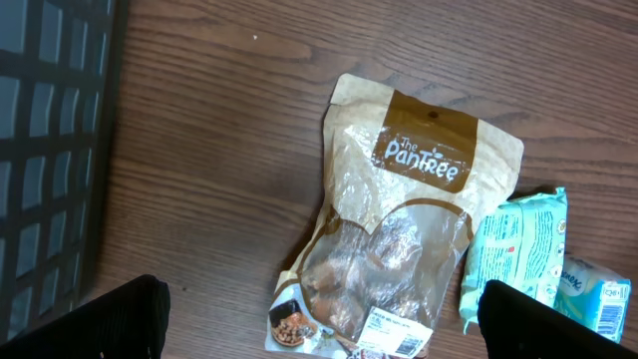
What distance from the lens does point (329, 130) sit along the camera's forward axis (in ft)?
0.800

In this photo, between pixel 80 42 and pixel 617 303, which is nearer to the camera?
pixel 80 42

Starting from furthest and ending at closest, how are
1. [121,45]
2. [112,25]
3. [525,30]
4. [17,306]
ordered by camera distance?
[525,30] → [121,45] → [112,25] → [17,306]

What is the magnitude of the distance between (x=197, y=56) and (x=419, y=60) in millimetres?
172

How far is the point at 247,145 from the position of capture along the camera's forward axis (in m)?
0.258

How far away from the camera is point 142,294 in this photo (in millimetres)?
85

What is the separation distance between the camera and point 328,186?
0.794 feet

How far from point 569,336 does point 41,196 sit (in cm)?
22.7

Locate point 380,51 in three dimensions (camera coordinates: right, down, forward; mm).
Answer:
(47, -101, 252)

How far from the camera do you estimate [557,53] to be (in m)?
0.259

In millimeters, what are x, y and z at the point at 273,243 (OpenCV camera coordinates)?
(-39, 53, 272)

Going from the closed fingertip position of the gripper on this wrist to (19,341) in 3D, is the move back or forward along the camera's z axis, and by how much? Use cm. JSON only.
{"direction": "back", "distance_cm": 3.7}

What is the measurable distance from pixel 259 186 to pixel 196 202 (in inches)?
2.08

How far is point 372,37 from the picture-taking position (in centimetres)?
25.0

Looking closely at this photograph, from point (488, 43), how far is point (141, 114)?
0.918 ft

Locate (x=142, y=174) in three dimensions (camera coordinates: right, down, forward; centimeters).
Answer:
(-14.2, -0.5, 25.8)

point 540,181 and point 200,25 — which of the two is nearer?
point 200,25

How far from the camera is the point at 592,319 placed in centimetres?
24.1

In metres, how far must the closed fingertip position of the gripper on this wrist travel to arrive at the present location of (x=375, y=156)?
0.154

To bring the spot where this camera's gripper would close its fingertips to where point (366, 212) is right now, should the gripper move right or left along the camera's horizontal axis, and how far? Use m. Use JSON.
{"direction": "right", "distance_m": 0.035}

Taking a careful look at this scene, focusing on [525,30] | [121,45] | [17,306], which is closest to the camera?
[17,306]

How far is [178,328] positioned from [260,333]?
71 millimetres

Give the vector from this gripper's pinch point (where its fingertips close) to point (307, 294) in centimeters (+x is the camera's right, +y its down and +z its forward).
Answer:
(-0.9, 5.5, 15.6)

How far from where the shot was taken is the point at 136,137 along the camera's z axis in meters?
0.253

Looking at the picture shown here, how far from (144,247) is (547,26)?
1.225 ft

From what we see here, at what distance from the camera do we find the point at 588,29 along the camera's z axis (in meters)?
0.257
